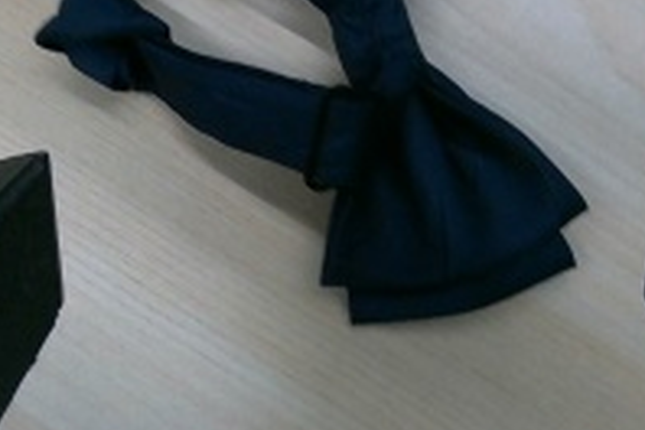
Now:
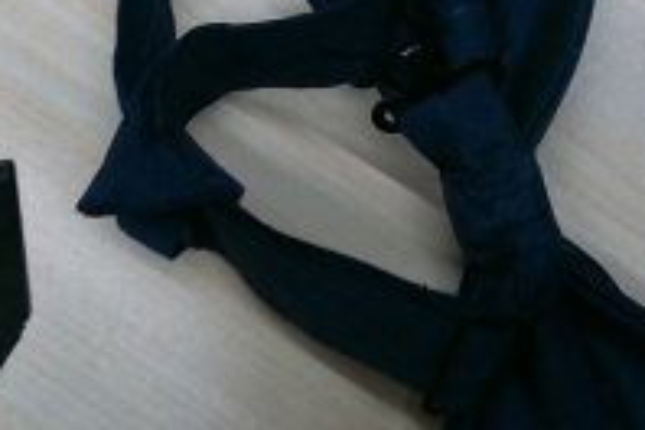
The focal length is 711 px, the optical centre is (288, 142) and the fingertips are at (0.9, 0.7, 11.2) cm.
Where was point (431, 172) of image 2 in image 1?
[323, 21]
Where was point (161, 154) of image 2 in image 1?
out of view
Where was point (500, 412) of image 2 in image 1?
[373, 193]
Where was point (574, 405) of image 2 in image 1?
[434, 188]
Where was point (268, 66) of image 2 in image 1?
out of view
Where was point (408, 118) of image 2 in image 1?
out of view
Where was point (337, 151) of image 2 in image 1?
[252, 14]
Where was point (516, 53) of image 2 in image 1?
out of view
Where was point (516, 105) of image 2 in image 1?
out of view
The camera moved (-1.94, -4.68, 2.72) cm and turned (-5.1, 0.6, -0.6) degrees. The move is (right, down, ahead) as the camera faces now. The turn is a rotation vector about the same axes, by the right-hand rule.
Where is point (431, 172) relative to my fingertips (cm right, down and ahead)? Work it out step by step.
Same point in image 1: (323, 21)
Lens distortion: small
With the camera's turn undone = (323, 21) rotated by (5.1, -0.6, 0.6) degrees = (318, -45)
Shift in y = -45 - 172 = -217 px
Pixels from centre = -45 - 142 = -187 px
Depth = (focal length * move down - pixels from centre * move ahead) / shift = (711 * (-4.68) - (-187) * 2.72) / (-217) = (-3327.48 - (-508.64)) / (-217) = -2818.84 / (-217) = 13.0 cm
Right of the camera = (x - centre x) * depth / focal length = (431 - 288) * 13.0 / 711 = 2.6 cm
Down from the camera = (y - centre y) * depth / focal length = (172 - 142) * 13.0 / 711 = 0.5 cm
From the fingertips = (right, down, depth) - fingertips = (2.6, 0.5, 13.0) - (0.9, 0.7, 11.2) = (1.7, -0.2, 1.8) cm
If I closed now, would that point be between the fingertips? no
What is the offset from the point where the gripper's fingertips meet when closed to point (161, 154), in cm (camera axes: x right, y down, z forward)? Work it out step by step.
Same point in image 1: out of view, so can't triangulate
Depth: about 12.2 cm
Right of the camera = (x - centre x) * depth / focal length = (161 - 288) * 12.2 / 711 = -2.2 cm
Down from the camera = (y - centre y) * depth / focal length = (154 - 142) * 12.2 / 711 = 0.2 cm
From the fingertips = (right, down, depth) - fingertips = (-2.2, 0.2, 12.2) - (0.9, 0.7, 11.2) = (-3.1, -0.5, 1.0) cm
If I closed now, would that point be between the fingertips? maybe
